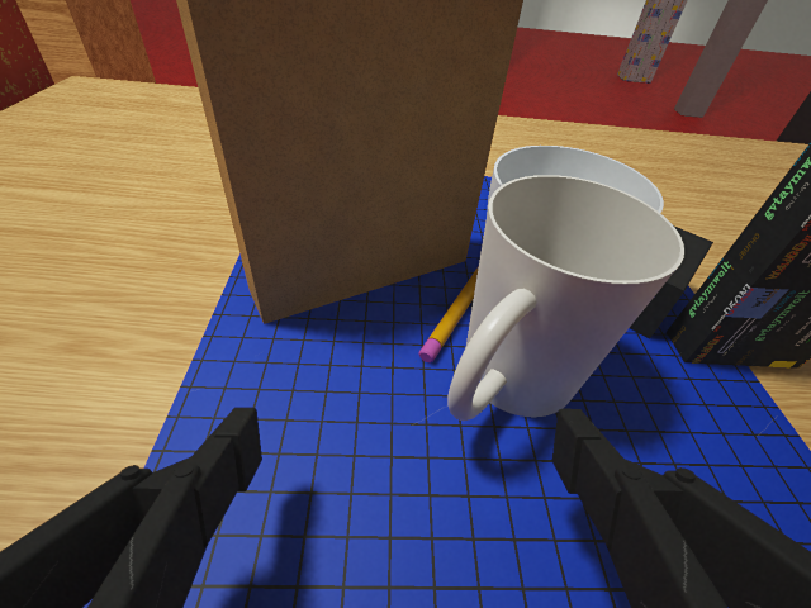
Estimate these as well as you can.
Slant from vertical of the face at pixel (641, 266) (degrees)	4
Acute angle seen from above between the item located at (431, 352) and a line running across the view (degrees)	61
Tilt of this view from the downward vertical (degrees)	46
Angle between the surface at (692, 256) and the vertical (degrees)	90
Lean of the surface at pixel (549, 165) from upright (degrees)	3
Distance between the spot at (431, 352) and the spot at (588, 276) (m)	0.11
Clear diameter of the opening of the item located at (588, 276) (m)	0.08
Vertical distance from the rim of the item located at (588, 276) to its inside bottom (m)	0.10
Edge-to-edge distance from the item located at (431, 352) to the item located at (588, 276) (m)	0.01
